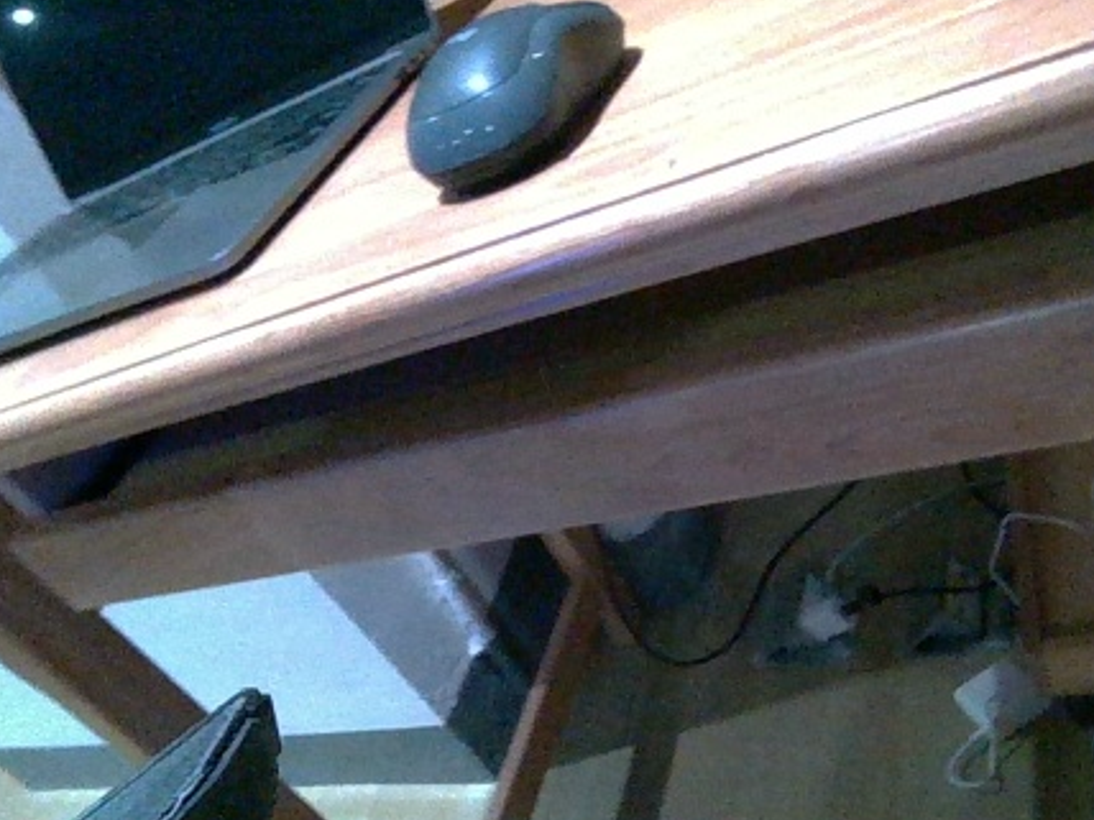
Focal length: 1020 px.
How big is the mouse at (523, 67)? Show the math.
True size ≈ 7.7 cm
Edges: (433, 180), (577, 0)
Size in the image = √((577 - 433)² + (180 - 0)²) = 231 px
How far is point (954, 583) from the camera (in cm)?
115.5
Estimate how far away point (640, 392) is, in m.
0.31
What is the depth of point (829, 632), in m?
1.19
